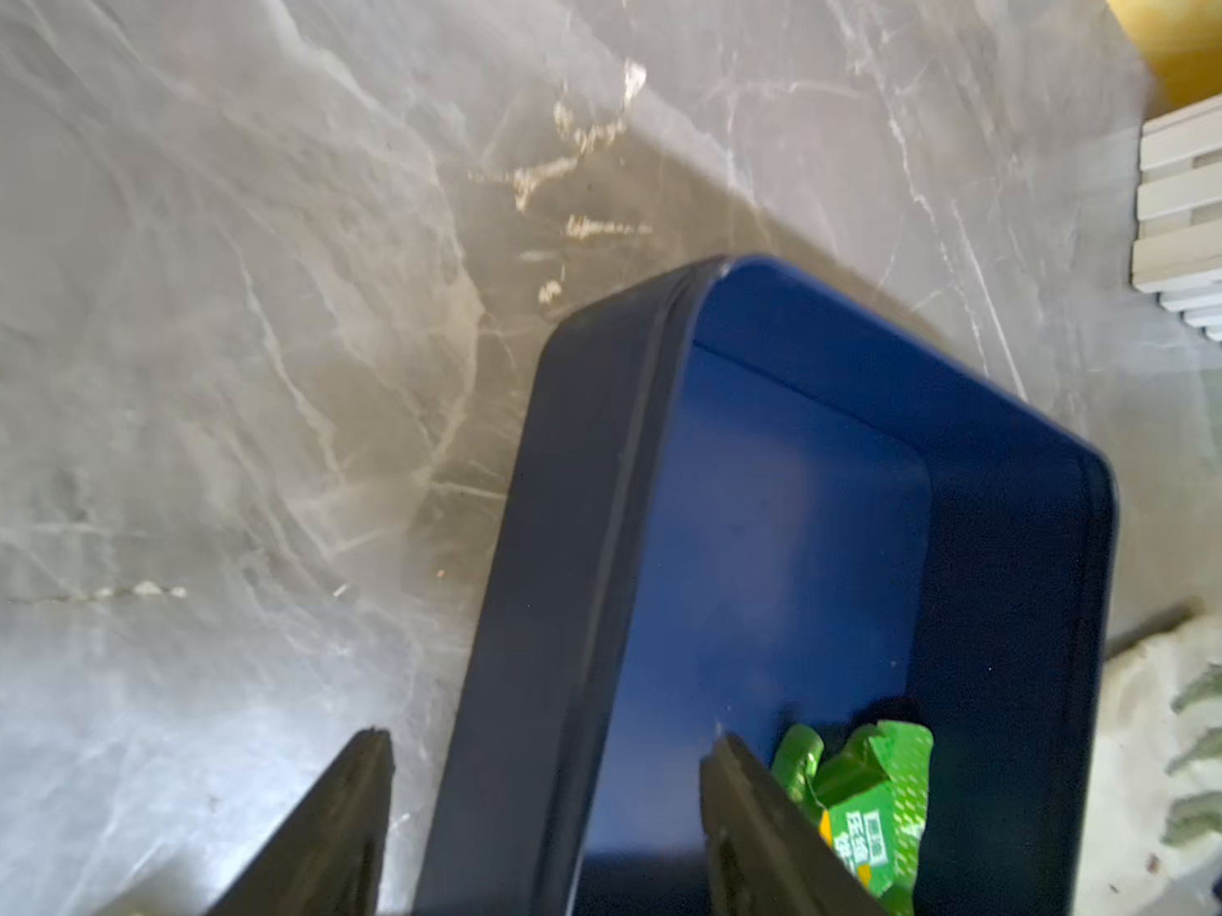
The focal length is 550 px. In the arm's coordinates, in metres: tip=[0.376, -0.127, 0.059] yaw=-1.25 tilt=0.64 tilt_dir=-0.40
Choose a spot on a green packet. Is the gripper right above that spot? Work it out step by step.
Green packet: pixel (860, 797)
Where the gripper would land: (446, 657)
Offset right in the image ≈ 0.132 m
Offset up in the image ≈ -0.057 m
Image right, in the arm's axes = (cos(yaw), sin(yaw)) = (cos(-1.25), sin(-1.25)) = (0.315, -0.949)
Image up, in the arm's axes = (-sin(yaw), cos(yaw)) = (0.949, 0.315)
Move = offset right × image right + offset up × image up = 0.132 × (0.315, -0.949) + (-0.057) × (0.949, 0.315) = (-0.013, -0.143) m
Target = tip + move = (0.376, -0.127) + (-0.013, -0.143) = (0.363, -0.270) m
Distance to move = √((-0.013)² + (-0.143)²) = 0.144 m
Lined up (within 0.02 m)? 0.144 ≥ 0.02, so no
